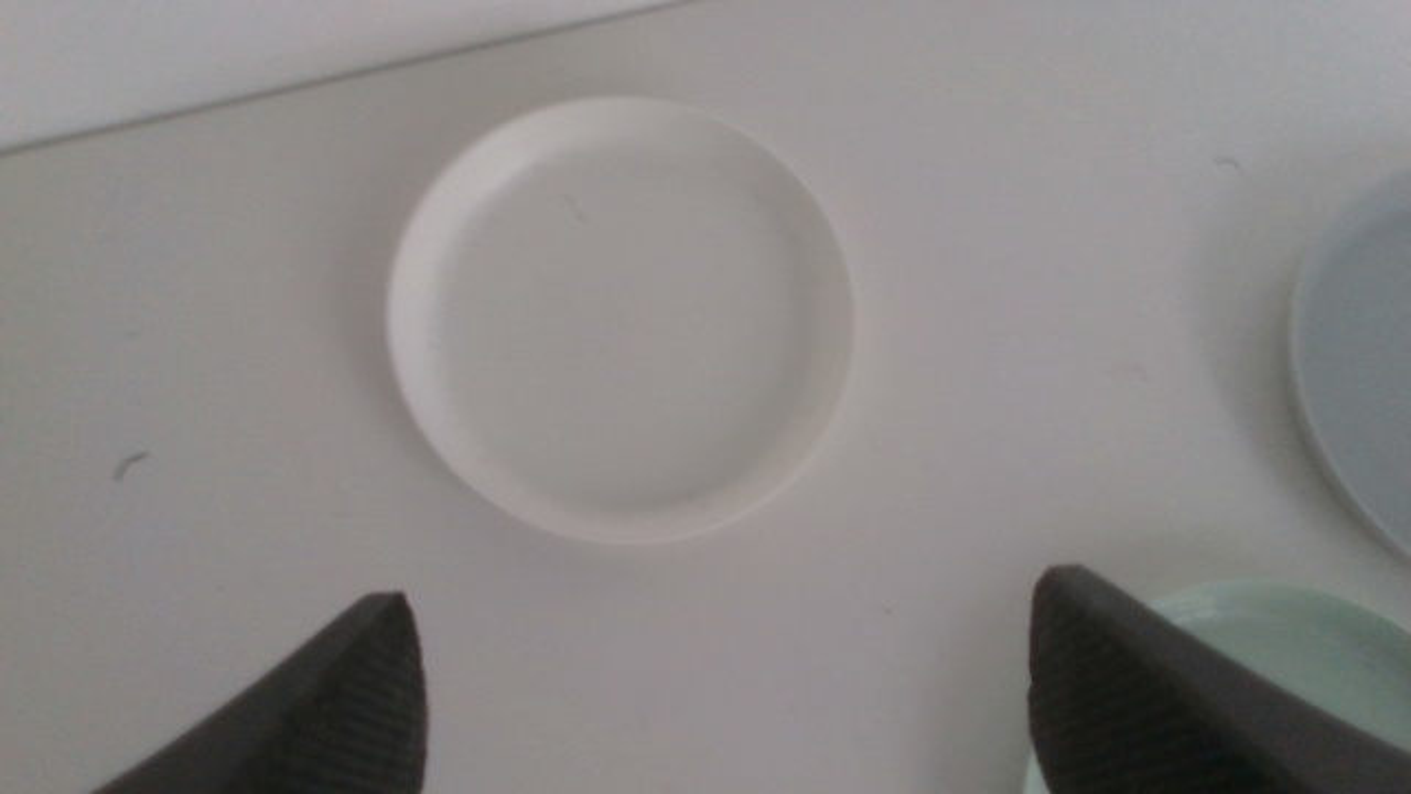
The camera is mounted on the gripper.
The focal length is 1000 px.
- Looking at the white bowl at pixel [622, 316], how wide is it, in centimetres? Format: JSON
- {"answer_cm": 19.4}
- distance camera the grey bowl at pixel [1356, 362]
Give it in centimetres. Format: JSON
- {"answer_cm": 41.9}
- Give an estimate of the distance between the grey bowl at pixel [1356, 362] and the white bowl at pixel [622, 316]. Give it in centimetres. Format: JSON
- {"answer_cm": 30.7}
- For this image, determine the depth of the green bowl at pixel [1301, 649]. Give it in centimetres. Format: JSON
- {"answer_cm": 37.3}
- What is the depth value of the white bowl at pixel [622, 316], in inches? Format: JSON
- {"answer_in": 16.5}
